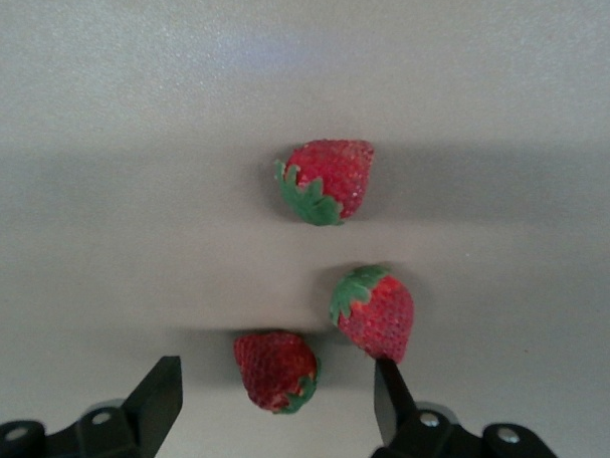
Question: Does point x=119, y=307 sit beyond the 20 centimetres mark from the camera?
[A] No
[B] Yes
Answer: [A]

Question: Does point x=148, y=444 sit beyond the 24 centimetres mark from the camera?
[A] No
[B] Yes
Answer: [A]

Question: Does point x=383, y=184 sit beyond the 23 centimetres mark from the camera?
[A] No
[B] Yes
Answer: [A]

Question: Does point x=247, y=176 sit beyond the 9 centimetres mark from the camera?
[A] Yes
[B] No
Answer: [A]

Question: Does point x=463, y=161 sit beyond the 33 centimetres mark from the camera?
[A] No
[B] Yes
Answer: [A]

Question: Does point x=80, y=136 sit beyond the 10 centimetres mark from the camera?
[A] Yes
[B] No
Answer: [A]

